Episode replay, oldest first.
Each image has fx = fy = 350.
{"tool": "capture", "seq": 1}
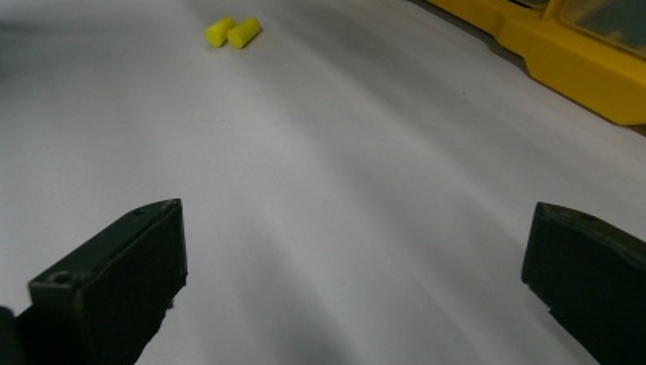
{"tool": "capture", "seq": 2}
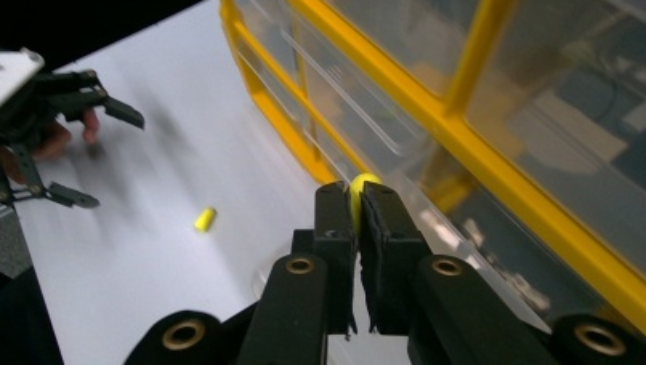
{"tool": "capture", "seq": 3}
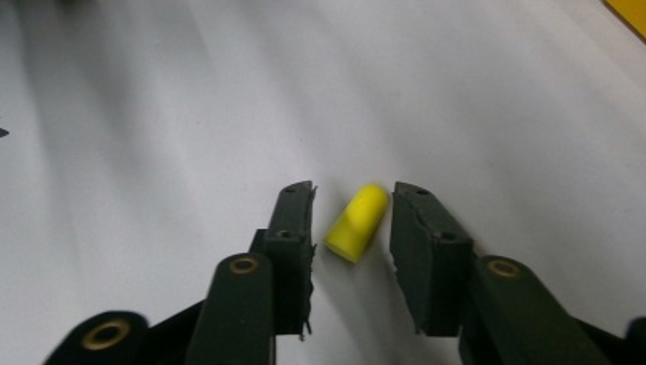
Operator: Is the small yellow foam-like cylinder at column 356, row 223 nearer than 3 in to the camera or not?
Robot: No
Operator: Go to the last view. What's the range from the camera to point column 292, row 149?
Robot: 5.1 in
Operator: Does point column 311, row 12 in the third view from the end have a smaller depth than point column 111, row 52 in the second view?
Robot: Yes
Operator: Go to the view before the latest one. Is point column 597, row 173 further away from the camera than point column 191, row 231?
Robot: No
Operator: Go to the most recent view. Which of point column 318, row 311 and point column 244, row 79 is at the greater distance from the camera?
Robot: Point column 244, row 79
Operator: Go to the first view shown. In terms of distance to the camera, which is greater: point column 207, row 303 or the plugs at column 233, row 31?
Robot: The plugs at column 233, row 31
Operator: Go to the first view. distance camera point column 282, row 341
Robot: 4.8 in
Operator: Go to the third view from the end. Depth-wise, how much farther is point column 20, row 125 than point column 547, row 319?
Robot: 3.3 in
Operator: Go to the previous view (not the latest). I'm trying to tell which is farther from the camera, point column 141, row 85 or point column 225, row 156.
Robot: Point column 141, row 85
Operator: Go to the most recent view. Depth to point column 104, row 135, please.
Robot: 5.6 in
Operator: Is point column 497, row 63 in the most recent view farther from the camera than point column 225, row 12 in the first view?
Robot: No
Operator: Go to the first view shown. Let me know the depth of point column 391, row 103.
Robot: 7.4 in
